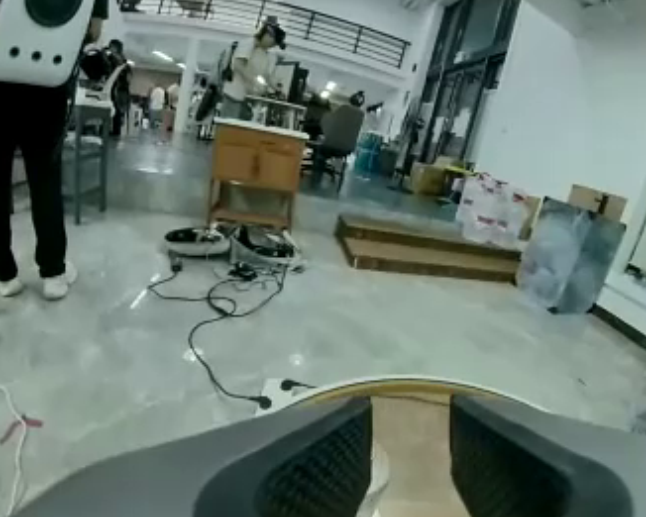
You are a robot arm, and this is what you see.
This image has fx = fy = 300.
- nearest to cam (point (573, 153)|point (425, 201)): Point (573, 153).
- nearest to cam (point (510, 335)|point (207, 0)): Point (510, 335).
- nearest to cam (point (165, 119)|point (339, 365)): Point (339, 365).
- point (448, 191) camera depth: 4.00 meters.
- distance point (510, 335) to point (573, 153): 2.11 meters.
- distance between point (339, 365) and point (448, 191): 3.63 meters.
